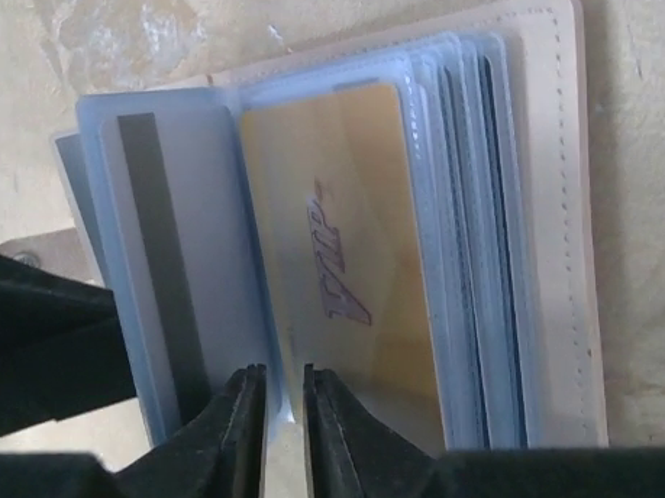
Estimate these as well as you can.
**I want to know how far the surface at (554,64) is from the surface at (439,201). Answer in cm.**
3.1 cm.

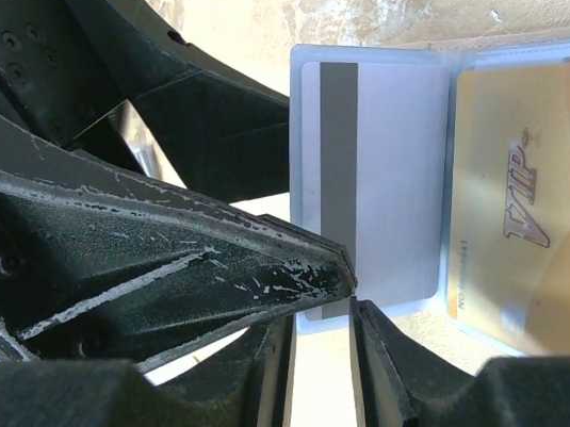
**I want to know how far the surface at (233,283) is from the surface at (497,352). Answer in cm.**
10.8 cm.

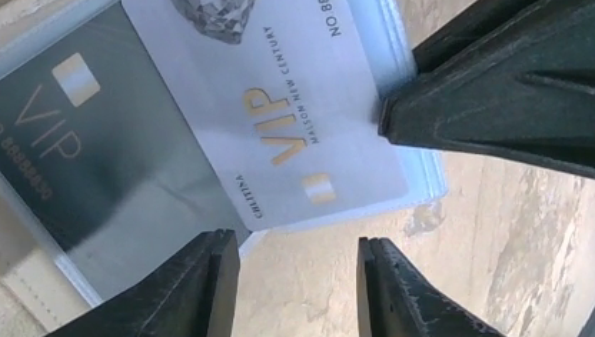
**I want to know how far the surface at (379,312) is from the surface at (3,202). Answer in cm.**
9.8 cm.

